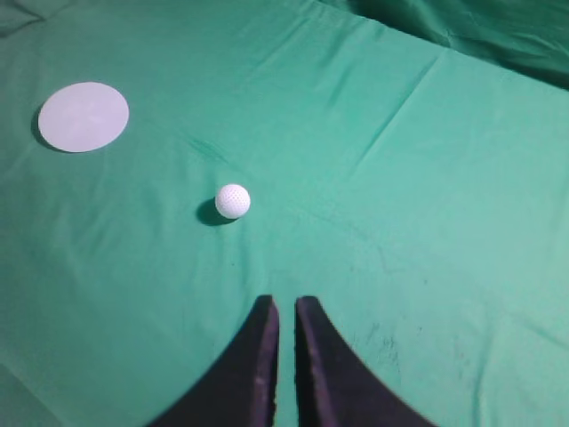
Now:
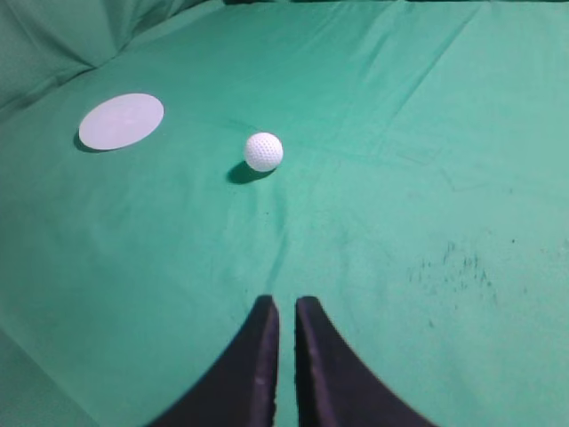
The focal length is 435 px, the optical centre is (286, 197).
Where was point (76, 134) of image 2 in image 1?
[35, 122]
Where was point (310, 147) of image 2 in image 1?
[274, 194]
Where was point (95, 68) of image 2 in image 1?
[44, 19]
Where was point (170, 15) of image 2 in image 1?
out of view
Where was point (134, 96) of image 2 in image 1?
[96, 85]
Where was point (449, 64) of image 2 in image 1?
[402, 123]
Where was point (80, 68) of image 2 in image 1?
[26, 19]
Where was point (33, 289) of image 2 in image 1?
[16, 313]
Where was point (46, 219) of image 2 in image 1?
[16, 230]
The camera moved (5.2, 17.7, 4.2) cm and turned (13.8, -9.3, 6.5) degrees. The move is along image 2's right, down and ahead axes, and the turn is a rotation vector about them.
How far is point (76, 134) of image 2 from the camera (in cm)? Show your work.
Same point in image 1: (35, 122)
Lens distortion: small
Corrected for the turn = (35, 122) rotated by (-13.8, 9.3, -6.5) degrees = (122, 252)
Disparity in y = 252 - 134 = 118 px
Pixels from centre = 252 - 197 = 55 px
Depth = (focal length * move down - pixels from centre * move ahead) / disparity = (435 * 17.7 - 55 * 4.2) / 118 = (7699.5 - 231) / 118 = 7468.5 / 118 = 63.3 cm
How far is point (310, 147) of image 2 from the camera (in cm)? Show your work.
Same point in image 1: (274, 194)
Lens distortion: small
Corrected for the turn = (274, 194) rotated by (-13.8, 9.3, -6.5) degrees = (352, 298)
Disparity in y = 298 - 147 = 151 px
Pixels from centre = 298 - 197 = 101 px
Depth = (focal length * move down - pixels from centre * move ahead) / disparity = (435 * 17.7 - 101 * 4.2) / 151 = (7699.5 - 424.2) / 151 = 7275.3 / 151 = 48.2 cm
